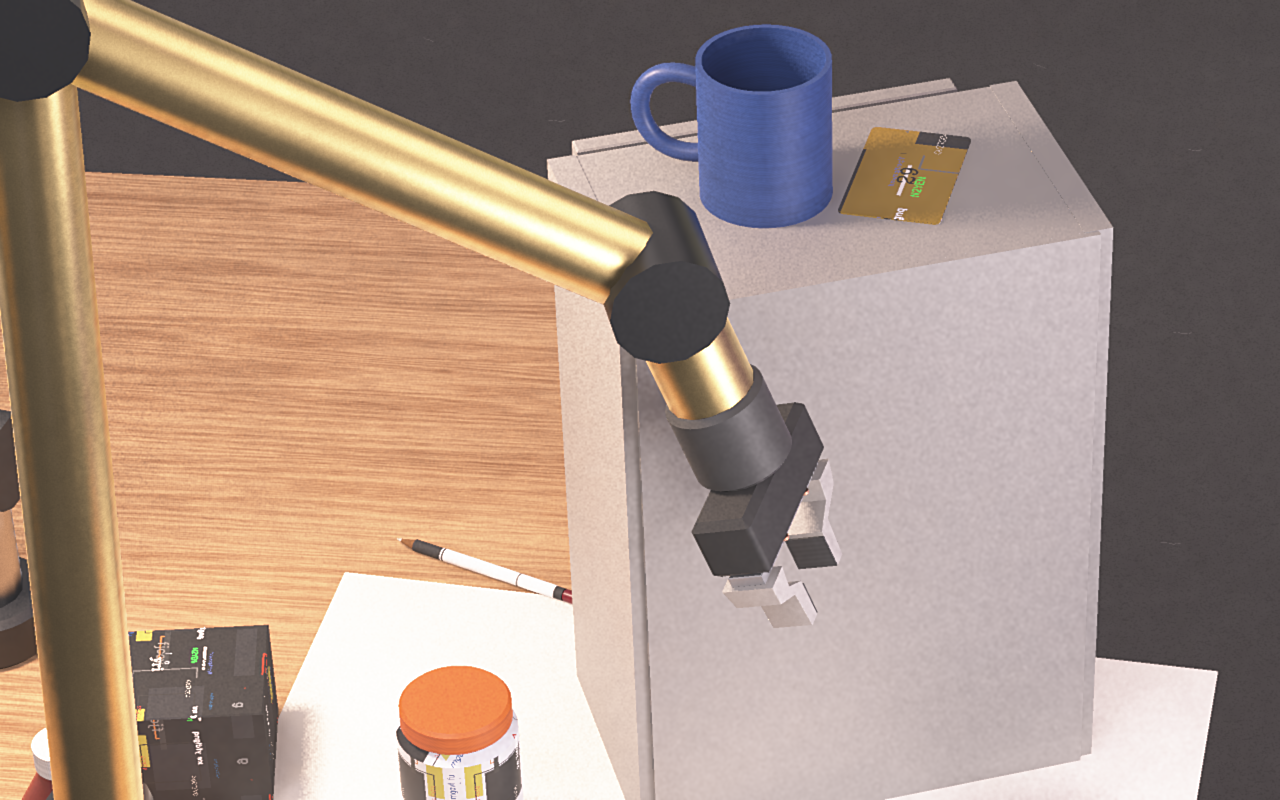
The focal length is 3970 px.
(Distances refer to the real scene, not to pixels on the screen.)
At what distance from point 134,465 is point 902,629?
583 millimetres

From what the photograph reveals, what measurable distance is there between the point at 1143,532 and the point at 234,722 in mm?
1545

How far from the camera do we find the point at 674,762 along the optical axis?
215.6 centimetres

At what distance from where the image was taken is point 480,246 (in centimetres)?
181.6

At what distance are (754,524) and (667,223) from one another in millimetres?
154

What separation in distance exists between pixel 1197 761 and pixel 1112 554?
133.3 cm

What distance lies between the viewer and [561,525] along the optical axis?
2427mm

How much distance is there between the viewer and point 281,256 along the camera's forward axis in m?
2.68

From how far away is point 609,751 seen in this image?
7.357ft

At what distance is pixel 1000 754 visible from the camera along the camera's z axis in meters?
2.21

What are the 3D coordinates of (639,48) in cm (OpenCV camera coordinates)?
(-0.1, -38.1, 430.5)

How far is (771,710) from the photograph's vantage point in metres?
2.15

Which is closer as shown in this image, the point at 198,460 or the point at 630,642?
the point at 630,642

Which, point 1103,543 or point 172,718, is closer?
point 172,718

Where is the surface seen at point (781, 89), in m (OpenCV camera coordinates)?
(0.074, -0.162, 2.069)

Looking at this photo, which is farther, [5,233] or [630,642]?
[630,642]

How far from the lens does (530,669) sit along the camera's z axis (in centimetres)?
231.5
